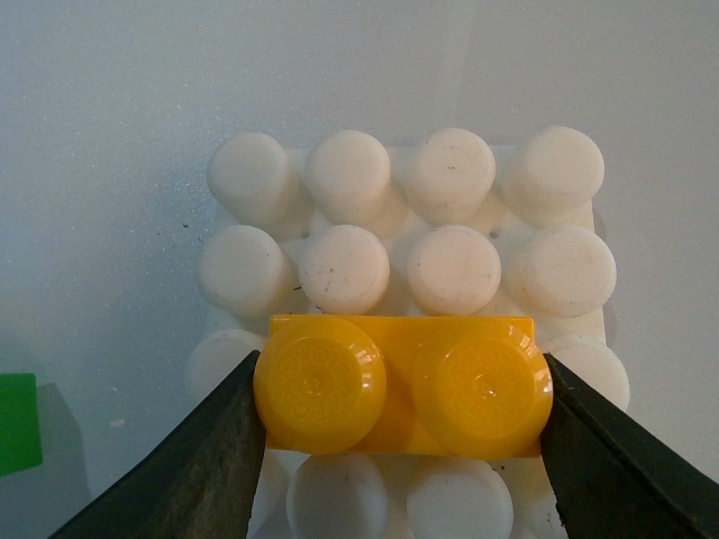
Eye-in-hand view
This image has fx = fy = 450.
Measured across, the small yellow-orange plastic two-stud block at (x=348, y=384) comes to 27 mm.
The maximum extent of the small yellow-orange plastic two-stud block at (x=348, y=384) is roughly 54 mm.
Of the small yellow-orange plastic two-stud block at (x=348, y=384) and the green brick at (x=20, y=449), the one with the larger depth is the green brick.
